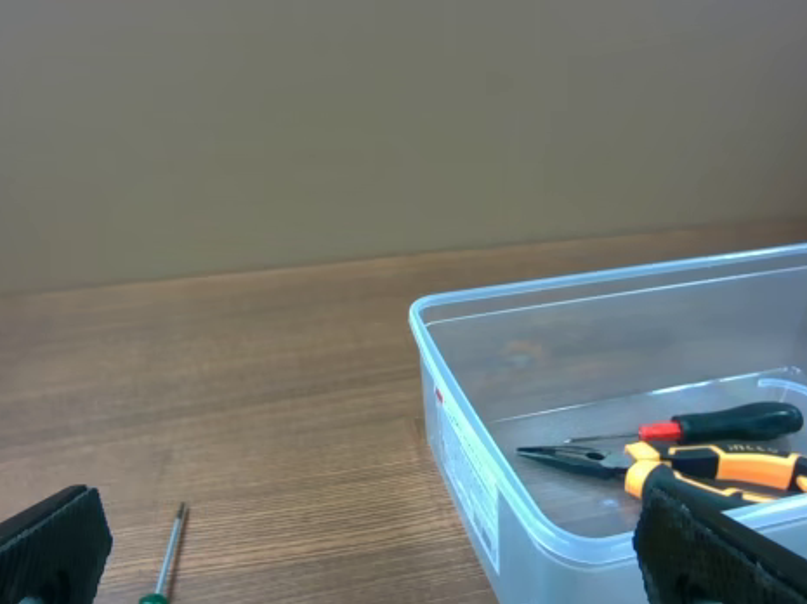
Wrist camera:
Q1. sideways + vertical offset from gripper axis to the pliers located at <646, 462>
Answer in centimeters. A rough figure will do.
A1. Right 15 cm and down 14 cm

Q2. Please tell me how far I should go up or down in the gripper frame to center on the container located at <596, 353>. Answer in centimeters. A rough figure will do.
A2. Down 11 cm

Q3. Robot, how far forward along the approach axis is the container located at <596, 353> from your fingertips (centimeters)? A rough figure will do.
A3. ~25 cm

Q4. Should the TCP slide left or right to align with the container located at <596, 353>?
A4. Right

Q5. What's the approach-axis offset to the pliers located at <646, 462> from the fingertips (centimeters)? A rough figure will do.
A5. ~17 cm

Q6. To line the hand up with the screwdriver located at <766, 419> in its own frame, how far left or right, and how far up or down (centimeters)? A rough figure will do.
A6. Right 24 cm and down 13 cm

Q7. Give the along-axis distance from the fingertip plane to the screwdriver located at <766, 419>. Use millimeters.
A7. ~207 mm

